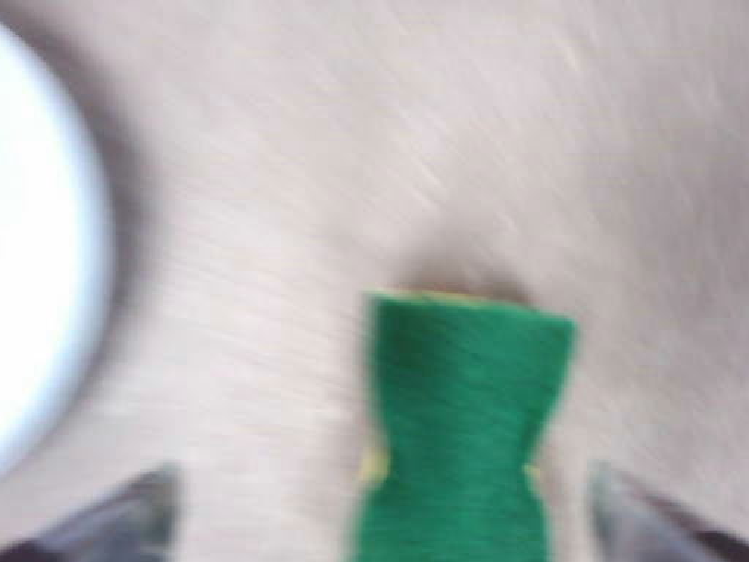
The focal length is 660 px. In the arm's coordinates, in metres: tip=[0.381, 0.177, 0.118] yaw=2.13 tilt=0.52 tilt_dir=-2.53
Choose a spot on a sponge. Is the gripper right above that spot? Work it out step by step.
Sponge: at (468, 371)
Spot straight below the gripper: (390, 469)
Gap right in the image ≈ 0.024 m
Gap up in the image ≈ 0.030 m
Image right, in the arm's axes = (cos(yaw), sin(yaw)) = (cos(2.13), sin(2.13)) = (-0.531, 0.848)
Image up, in the arm's axes = (-sin(yaw), cos(yaw)) = (-0.848, -0.531)
Move = gap right × image right + gap up × image up = 0.024 × (-0.531, 0.848) + 0.030 × (-0.848, -0.531) = (-0.038, 0.004) m
New position = tip + move = (0.381, 0.177) + (-0.038, 0.004) = (0.343, 0.181) m
Distance to move = √((-0.038)² + 0.004²) = 0.038 m
Lined up (within 0.02 m)? 0.038 ≥ 0.02, so no
